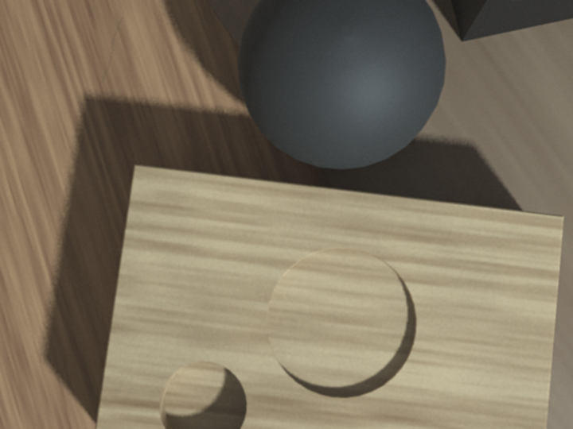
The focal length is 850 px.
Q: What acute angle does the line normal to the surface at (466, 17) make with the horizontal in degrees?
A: about 0°
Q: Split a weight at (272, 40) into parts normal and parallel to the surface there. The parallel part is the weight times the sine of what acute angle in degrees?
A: about 37°
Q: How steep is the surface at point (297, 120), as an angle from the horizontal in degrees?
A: about 51°
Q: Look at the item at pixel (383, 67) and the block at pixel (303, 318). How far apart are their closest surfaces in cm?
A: about 0.6 centimeters
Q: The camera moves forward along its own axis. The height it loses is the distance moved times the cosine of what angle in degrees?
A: about 7°
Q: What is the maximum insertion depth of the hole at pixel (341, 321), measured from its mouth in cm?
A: about 0.3 centimeters
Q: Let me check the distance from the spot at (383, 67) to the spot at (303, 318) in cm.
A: about 7.4 centimeters
